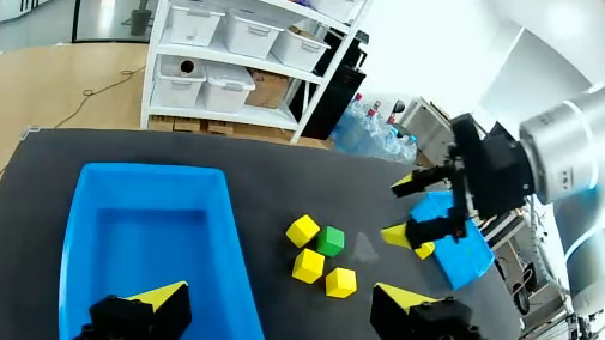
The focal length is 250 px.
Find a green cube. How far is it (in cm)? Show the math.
Position in the image: (331, 243)
Edge pixels: (326, 256), (335, 228)
Size in the image = sqrt((335 - 326)^2 + (256 - 228)^2) = 29 px
True size: about 4.2 cm
Depth = focal length * true size / size in the image = 250 * 4.2 / 29 = 36.2 cm
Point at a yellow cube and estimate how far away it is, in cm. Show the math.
Position in the image: (301, 231)
Edge pixels: (291, 241), (312, 220)
Size in the image = sqrt((312 - 291)^2 + (241 - 220)^2) = 30 px
True size: about 4.0 cm
Depth = focal length * true size / size in the image = 250 * 4.0 / 30 = 33.3 cm
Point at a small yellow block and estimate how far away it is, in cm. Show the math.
Position in the image: (309, 263)
Edge pixels: (303, 280), (315, 251)
Size in the image = sqrt((315 - 303)^2 + (280 - 251)^2) = 31 px
True size: about 4.0 cm
Depth = focal length * true size / size in the image = 250 * 4.0 / 31 = 32.3 cm
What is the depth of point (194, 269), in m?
0.27
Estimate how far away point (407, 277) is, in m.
0.40
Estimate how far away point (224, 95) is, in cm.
144.3
